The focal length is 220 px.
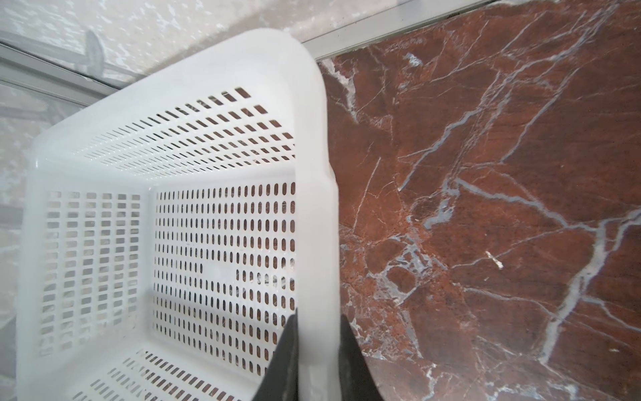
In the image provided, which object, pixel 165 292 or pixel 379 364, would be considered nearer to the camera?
pixel 379 364

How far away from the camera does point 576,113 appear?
12.9 cm

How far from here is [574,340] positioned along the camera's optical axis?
126 millimetres

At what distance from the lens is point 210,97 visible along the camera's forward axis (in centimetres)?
12.7

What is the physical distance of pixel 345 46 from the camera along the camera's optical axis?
201mm

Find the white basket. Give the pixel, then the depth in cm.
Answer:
[194,69], 11.3 cm

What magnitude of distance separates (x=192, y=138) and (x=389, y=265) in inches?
6.97

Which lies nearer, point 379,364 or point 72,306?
point 379,364

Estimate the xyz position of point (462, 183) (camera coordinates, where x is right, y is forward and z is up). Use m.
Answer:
(0.097, 0.153, 0.010)

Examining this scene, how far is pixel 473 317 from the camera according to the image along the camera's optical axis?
14.7cm

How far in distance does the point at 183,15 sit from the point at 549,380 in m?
0.375

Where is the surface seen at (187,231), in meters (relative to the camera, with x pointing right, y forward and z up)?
(-0.158, 0.269, -0.035)

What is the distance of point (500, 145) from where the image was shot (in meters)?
0.144

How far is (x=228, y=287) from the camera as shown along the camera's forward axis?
234 millimetres

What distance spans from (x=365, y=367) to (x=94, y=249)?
338mm

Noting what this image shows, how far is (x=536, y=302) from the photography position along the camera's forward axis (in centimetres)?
13.3

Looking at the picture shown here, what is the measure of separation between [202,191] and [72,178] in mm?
137

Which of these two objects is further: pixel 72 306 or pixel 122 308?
pixel 122 308
